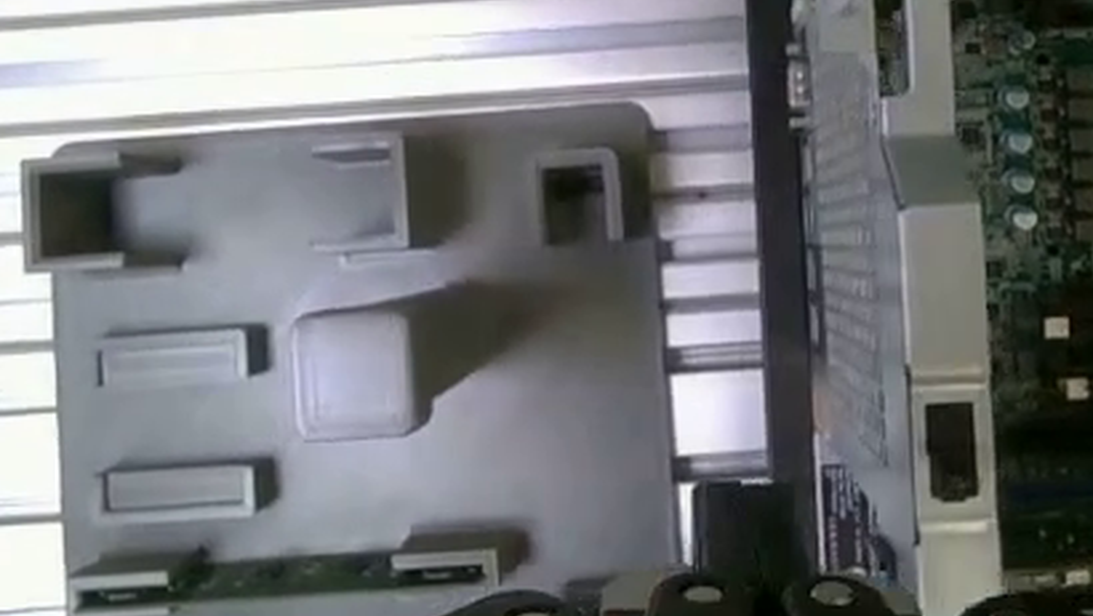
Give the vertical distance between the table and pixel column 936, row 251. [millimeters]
167 mm
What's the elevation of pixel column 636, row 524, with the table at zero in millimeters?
0 mm
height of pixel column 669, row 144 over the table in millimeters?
0 mm
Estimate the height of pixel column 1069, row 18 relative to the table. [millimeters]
16 mm
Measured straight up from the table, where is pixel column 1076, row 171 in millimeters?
19 mm
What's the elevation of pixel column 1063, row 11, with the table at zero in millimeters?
17 mm
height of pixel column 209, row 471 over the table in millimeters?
15 mm
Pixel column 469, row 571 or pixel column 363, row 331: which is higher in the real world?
pixel column 363, row 331
